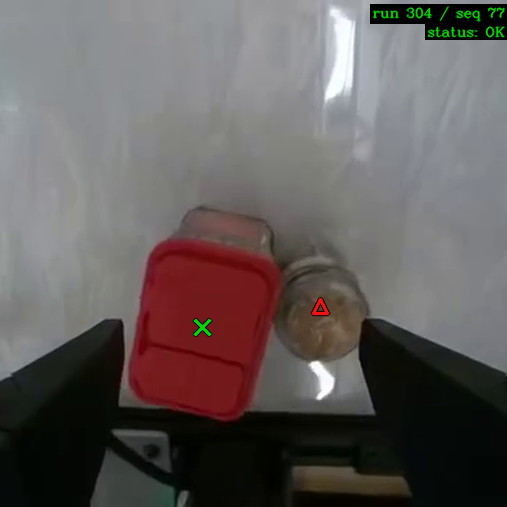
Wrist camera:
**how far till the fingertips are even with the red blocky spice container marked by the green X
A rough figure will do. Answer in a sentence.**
The red blocky spice container marked by the green X lies ahead of the gripper tips, along the gripper axis, by 33 millimetres.

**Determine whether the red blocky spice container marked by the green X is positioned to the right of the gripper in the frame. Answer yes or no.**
No.

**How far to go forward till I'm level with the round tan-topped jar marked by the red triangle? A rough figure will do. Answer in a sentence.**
Only counting the approach direction, the round tan-topped jar marked by the red triangle is forward of the fingertip plane by 65 millimetres.

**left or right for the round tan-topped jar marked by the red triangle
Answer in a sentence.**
With the gripper as reference, the round tan-topped jar marked by the red triangle sits to the right.

